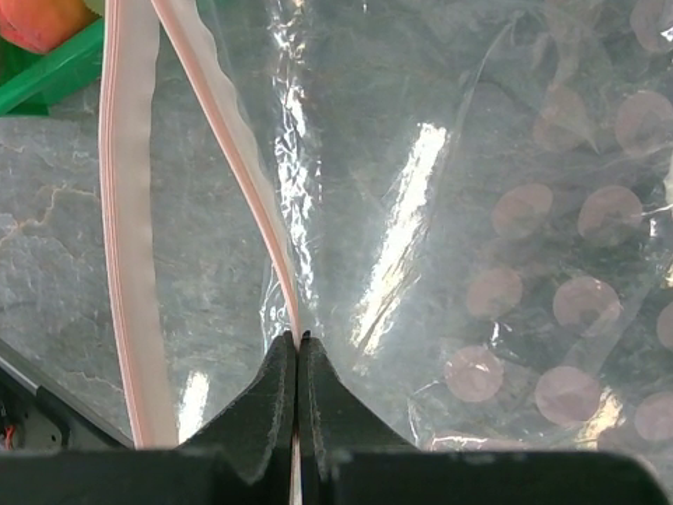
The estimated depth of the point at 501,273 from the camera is 0.28m.
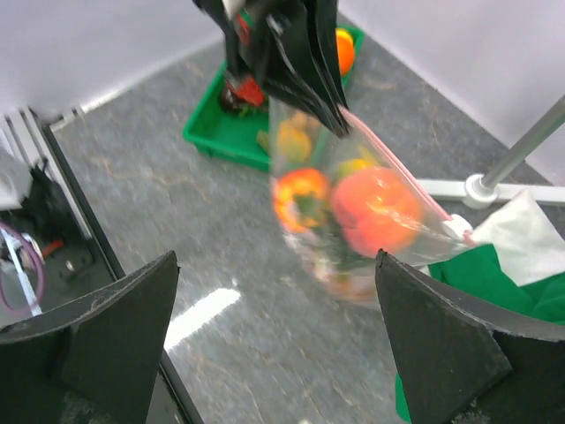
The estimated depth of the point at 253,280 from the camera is 0.56m.
